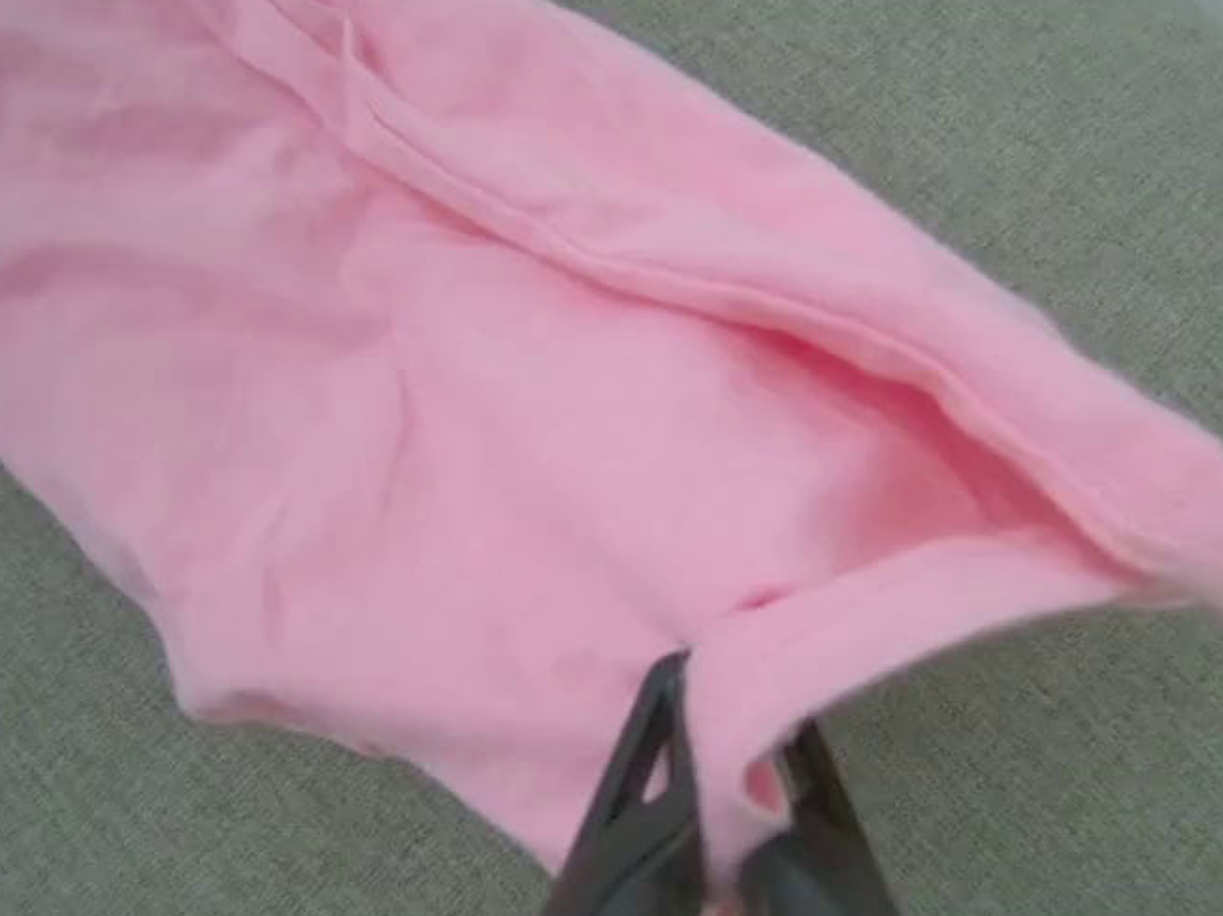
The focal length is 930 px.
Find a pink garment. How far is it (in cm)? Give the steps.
Position in the image: (479, 379)
Edges: (166, 647), (575, 16)
Apparent span = sqrt((575 - 166)^2 + (647 - 16)^2) = 752 px
Actual span ≈ 13.2 cm
Depth = focal length * actual span / apparent span = 930 * 13.2 / 752 = 16.3 cm
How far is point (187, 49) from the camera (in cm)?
17.7
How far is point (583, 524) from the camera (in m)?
0.148
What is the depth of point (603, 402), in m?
0.150
